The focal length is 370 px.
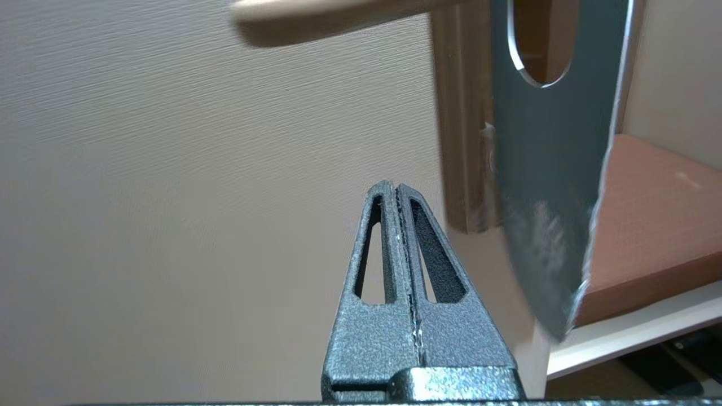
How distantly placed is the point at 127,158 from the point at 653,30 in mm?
1076

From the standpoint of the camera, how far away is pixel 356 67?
196 millimetres

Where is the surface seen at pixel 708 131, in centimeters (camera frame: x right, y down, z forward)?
(74.9, -16.0, 77.7)

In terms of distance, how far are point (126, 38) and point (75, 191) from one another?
0.083 meters

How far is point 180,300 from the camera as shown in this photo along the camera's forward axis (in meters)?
0.235

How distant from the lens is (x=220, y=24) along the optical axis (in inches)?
6.72

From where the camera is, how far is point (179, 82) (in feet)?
0.584

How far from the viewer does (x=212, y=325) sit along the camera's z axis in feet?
0.821

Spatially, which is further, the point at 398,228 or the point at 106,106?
the point at 106,106

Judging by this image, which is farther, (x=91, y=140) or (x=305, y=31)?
(x=91, y=140)

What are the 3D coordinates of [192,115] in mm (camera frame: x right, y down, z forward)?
(-85, -46, 187)

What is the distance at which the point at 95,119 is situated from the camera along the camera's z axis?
0.176 m

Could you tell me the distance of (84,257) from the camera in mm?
206

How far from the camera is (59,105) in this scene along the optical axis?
16.9 centimetres

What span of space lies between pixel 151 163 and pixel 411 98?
0.478 feet

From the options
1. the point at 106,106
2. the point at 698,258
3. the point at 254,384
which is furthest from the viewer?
the point at 698,258

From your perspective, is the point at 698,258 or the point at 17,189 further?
the point at 698,258

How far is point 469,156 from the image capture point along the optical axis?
0.213 meters

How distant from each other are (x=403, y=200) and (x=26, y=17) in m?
0.174

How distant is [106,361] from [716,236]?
86.6 centimetres

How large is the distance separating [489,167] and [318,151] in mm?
103

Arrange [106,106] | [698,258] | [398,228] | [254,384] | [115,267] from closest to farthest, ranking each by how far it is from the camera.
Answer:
[398,228] < [106,106] < [115,267] < [254,384] < [698,258]

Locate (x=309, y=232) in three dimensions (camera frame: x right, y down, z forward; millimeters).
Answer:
(-32, 17, 236)
